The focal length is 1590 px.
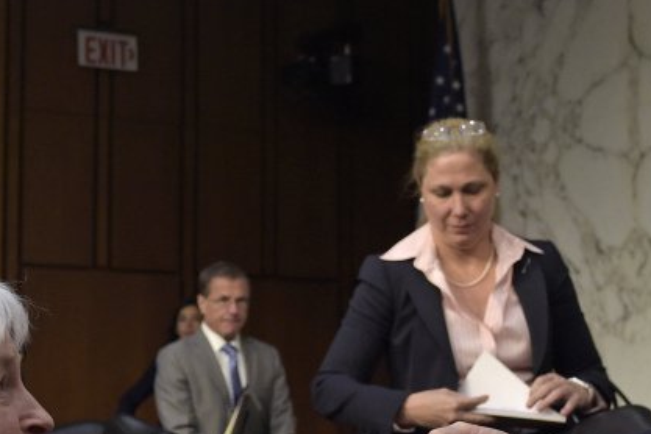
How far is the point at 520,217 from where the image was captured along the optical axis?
23.0ft

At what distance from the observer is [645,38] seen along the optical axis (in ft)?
20.7

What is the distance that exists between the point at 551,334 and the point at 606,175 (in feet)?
8.91

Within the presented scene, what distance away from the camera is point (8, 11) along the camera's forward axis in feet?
32.6

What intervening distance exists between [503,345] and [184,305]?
6.14 metres

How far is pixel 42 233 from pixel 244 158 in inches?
56.5

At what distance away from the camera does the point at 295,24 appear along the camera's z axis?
10776mm

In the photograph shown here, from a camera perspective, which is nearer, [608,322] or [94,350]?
[608,322]

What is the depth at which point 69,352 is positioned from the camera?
9.87 metres

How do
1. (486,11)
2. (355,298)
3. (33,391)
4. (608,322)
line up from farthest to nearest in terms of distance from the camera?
(33,391) > (486,11) > (608,322) > (355,298)

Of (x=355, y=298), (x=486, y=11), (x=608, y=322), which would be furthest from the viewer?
(x=486, y=11)

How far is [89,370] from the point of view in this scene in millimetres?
9895

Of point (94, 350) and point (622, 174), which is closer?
point (622, 174)

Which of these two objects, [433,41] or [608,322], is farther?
[433,41]

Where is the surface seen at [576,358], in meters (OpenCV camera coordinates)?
(0.62, 0.35, 3.89)

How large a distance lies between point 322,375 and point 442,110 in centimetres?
377

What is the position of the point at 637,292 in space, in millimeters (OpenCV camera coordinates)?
(1226, 296, 6167)

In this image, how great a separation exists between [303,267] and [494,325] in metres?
6.78

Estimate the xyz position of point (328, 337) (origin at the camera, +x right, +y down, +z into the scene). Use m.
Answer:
(0.02, 0.81, 10.58)

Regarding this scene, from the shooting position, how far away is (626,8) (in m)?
6.46

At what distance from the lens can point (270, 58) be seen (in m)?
10.7

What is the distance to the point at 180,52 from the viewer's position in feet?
34.3

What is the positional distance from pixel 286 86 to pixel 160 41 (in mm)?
889
